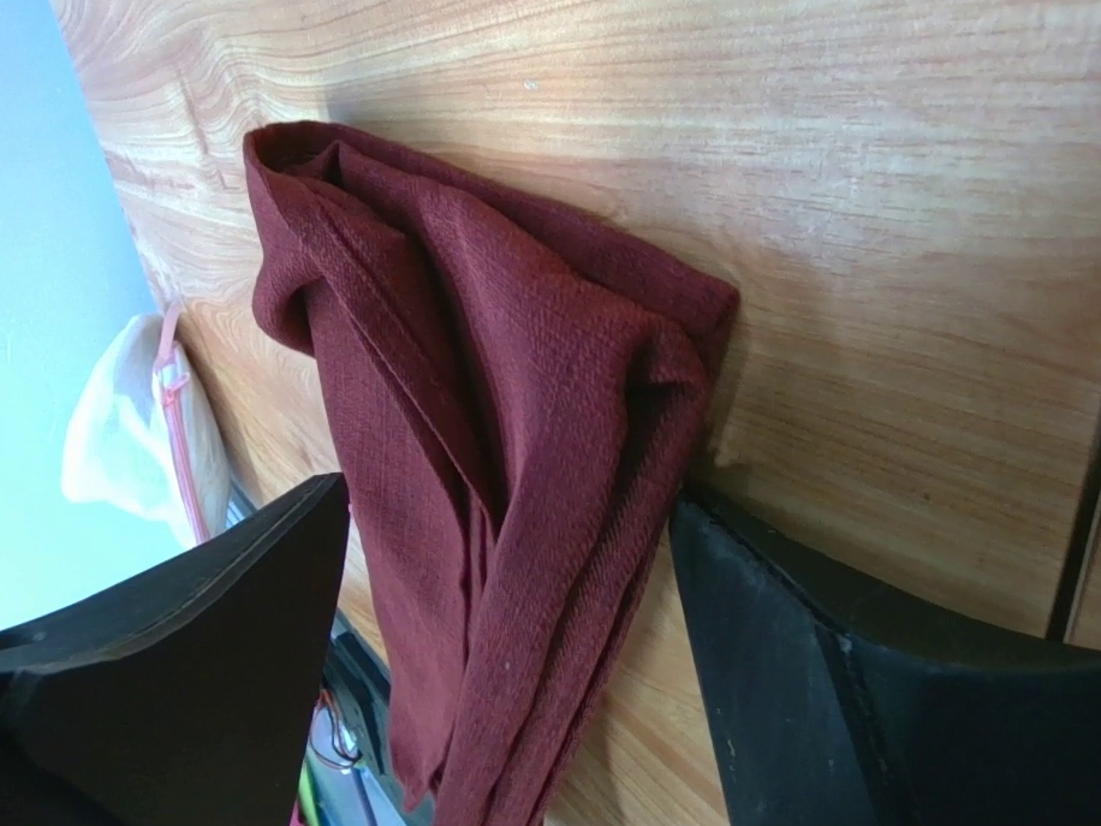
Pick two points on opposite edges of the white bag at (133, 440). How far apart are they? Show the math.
Actual size ~ 11.9 cm
Endpoints: (62, 462), (213, 416)
Apparent size = sqrt((213 - 62)**2 + (462 - 416)**2) = 158 px
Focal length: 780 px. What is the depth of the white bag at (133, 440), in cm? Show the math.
Distance from the camera = focal length * actual size / apparent size = 780 * 11.9 / 158 = 58.7 cm
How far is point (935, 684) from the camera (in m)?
0.056
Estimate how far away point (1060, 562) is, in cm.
9.5
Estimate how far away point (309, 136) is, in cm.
20.5
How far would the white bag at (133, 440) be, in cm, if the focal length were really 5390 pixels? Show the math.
Distance from the camera = focal length * actual size / apparent size = 5390 * 11.9 / 158 = 406.0 cm
